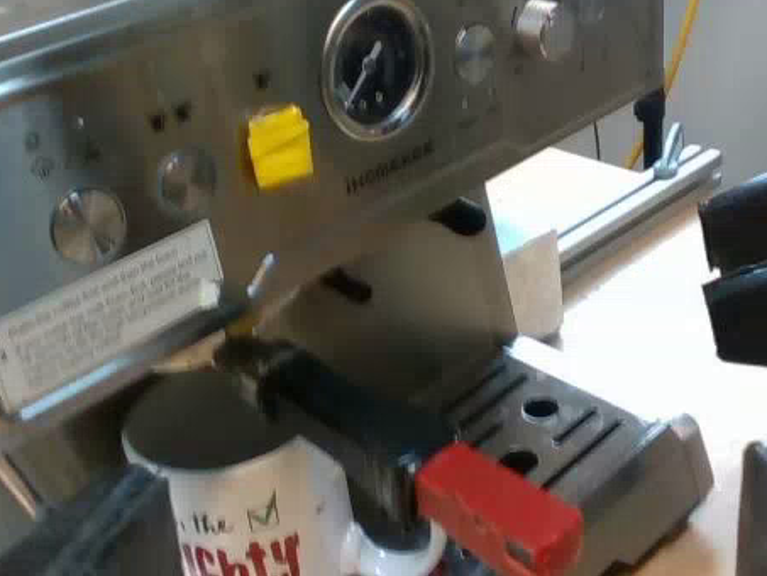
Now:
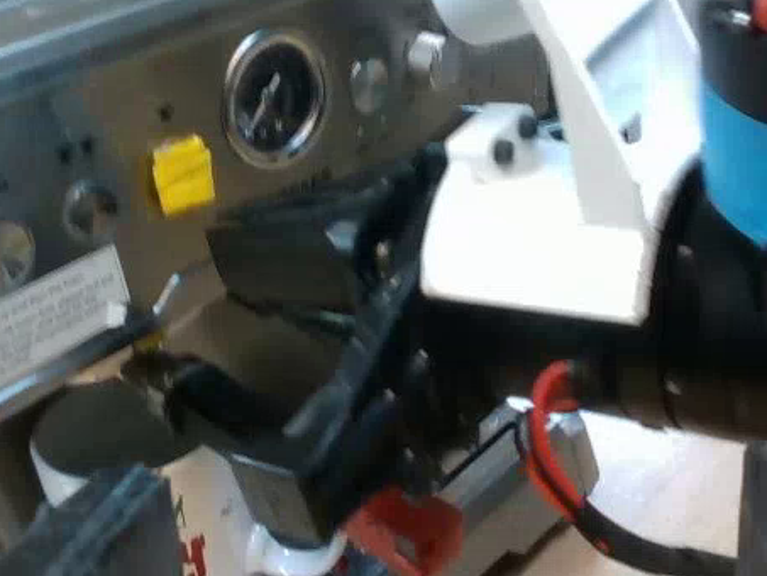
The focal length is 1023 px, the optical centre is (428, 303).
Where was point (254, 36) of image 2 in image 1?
[355, 0]
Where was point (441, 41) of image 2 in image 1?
[552, 7]
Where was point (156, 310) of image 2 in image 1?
[250, 292]
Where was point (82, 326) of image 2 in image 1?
[174, 306]
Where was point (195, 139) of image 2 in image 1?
[293, 109]
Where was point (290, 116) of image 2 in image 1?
[391, 86]
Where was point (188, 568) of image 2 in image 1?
[281, 567]
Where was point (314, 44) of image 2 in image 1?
[417, 10]
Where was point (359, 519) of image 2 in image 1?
[465, 520]
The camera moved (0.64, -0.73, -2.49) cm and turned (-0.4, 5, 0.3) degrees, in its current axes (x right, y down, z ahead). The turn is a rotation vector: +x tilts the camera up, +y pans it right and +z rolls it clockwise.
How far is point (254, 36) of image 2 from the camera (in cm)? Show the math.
Same point in image 1: (355, 0)
Lens distortion: small
Without the rotation = (355, 0) rotated by (0.4, -5, -0.3) degrees = (263, -10)
Parallax in y = -10 − 36 = -46 px
Pixels from centre = -10 − 303 = -313 px
Depth = (focal length × move down − pixels from centre × move ahead) / parallax = (1023 × (-0.73) − (-313) × (-2.49)) / (-46) = (-746.79 − 779.37) / (-46) = -1526.16 / (-46) = 33.2 cm
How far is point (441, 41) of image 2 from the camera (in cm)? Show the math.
Same point in image 1: (552, 7)
Lens distortion: small
Without the rotation = (552, 7) rotated by (0.4, -5, -0.3) degrees = (461, 1)
Parallax in y = 1 − 41 = -40 px
Pixels from centre = 1 − 303 = -302 px
Depth = (focal length × move down − pixels from centre × move ahead) / parallax = (1023 × (-0.73) − (-302) × (-2.49)) / (-40) = (-746.79 − 751.98) / (-40) = -1498.77 / (-40) = 37.5 cm
